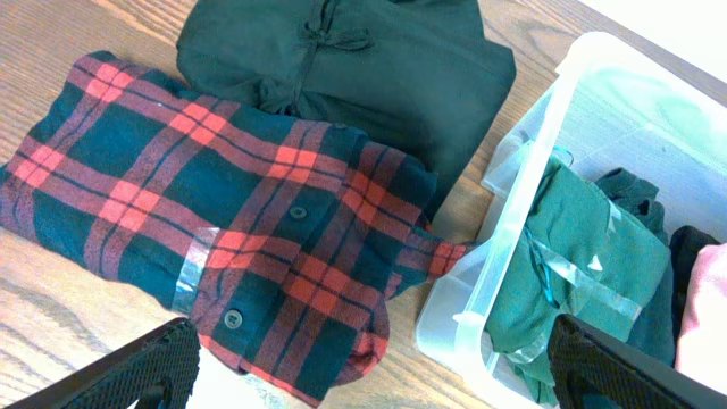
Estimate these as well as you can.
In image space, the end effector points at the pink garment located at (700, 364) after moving down.
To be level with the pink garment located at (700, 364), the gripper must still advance 12.8 centimetres.
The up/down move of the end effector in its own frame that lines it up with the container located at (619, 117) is 0.1 centimetres up.
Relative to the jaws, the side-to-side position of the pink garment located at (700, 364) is 25.6 centimetres right.
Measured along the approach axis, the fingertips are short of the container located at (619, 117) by 24.8 centimetres.
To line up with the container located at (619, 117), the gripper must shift right.
